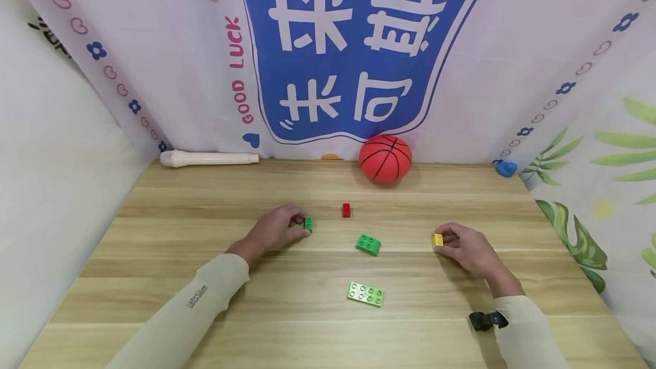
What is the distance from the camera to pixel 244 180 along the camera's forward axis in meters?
0.660

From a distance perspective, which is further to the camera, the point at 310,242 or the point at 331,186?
the point at 331,186

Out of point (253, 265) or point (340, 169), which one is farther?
point (340, 169)

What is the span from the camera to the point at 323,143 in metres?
0.689

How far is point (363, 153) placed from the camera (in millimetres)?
645

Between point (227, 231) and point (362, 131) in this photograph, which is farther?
point (362, 131)

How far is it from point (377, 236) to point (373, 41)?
1.408 feet

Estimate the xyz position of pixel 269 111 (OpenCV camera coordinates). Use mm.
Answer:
(-129, -181, 591)

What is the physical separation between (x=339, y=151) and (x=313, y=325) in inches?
17.84

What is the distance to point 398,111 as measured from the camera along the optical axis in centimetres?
61.2

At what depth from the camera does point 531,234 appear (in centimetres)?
60.0

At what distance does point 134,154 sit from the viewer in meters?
0.643

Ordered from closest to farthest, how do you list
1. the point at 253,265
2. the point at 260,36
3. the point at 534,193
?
the point at 260,36, the point at 253,265, the point at 534,193

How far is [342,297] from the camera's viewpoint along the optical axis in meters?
0.493

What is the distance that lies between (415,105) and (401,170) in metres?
0.168

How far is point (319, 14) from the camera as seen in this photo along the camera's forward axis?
397 millimetres

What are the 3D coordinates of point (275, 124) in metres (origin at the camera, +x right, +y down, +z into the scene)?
(-0.124, -0.156, 0.621)

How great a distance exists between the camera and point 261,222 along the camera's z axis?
1.712ft

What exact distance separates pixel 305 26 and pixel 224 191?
41.7 centimetres

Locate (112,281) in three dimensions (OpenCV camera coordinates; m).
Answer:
(-0.394, 0.196, 0.502)

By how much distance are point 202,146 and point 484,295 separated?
75.3 cm

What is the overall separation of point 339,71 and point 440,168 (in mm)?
430

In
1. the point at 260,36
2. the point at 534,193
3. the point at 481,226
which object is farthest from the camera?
the point at 534,193
